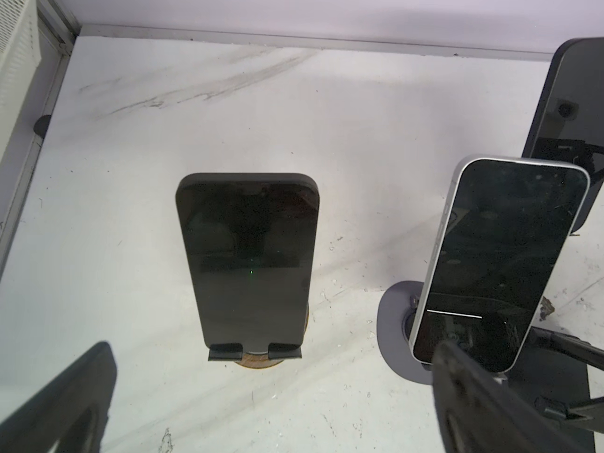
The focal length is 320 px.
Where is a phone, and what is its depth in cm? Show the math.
Location: (514, 200)
Opposite edges: (435, 246), (549, 277)
Span in the image = √((549 − 435)² + (277 − 246)²) = 118 px
True span ≈ 7.3 cm
Depth = focal length × true span / span in the image = 320 × 7.3 / 118 = 19.8 cm
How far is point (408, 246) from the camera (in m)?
0.324
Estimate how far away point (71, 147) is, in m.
0.357
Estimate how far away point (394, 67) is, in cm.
39.5
